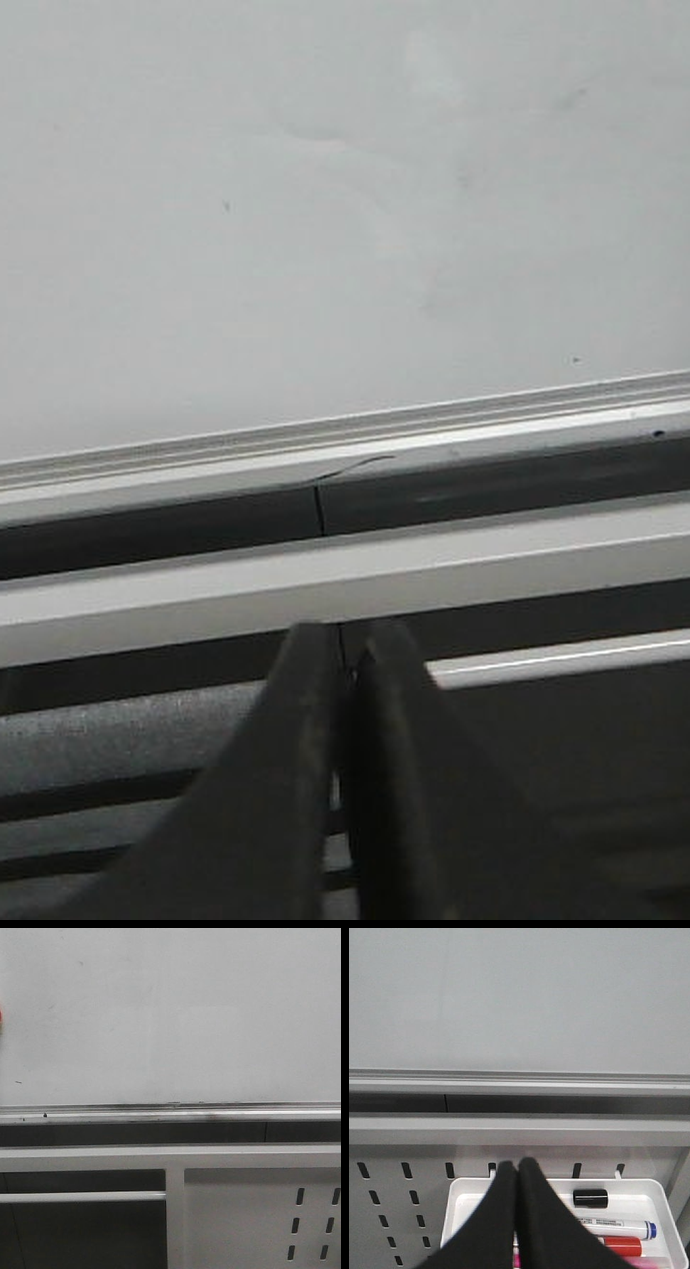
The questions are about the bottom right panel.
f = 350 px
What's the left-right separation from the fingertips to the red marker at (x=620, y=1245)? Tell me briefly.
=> For the red marker at (x=620, y=1245): 90 mm to the right.
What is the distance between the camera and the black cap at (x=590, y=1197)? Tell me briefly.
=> Maybe 339 mm.
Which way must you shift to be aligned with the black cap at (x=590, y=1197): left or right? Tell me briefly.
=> Should be right.
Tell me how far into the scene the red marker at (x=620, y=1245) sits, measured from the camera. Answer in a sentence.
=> Its depth is about 308 mm.
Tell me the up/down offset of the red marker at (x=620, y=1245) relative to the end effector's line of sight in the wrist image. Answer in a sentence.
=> Nudge it 164 mm down.
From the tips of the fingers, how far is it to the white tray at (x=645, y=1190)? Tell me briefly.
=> 265 mm.
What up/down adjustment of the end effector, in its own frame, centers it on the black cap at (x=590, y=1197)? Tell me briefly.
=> Should be 145 mm down.
